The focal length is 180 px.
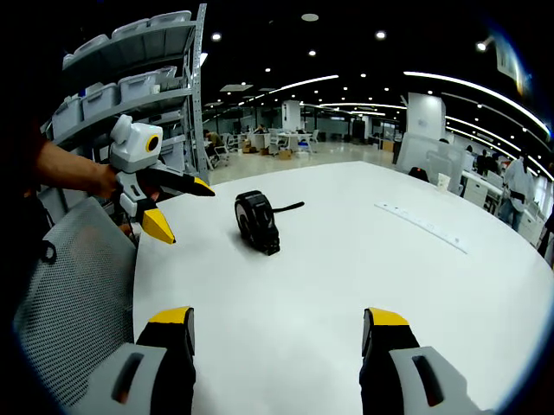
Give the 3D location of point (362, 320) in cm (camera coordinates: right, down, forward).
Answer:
(9.6, 11.7, 17.6)

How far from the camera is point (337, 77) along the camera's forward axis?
12.298 feet

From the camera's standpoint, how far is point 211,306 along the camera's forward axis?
0.20m

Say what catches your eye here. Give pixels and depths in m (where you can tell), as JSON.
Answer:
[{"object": "tape measure", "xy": [258, 221], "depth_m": 0.285}, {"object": "mesh chair", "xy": [78, 277]}]

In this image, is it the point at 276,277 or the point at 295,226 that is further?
the point at 295,226

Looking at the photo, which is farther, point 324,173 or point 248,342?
point 324,173

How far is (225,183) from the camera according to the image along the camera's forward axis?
2.126ft

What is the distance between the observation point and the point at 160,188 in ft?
0.84

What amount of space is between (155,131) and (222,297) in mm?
247

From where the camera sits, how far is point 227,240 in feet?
1.09

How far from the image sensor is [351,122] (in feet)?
16.55

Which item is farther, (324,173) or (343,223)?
(324,173)

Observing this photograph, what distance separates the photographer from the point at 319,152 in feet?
14.93

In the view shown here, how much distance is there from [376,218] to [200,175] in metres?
1.01

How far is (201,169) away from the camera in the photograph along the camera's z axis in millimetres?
1025

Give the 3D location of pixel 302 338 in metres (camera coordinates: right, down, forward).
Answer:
(0.024, 0.125, 0.165)

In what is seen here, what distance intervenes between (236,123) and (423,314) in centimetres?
641.4

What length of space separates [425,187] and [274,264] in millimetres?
757
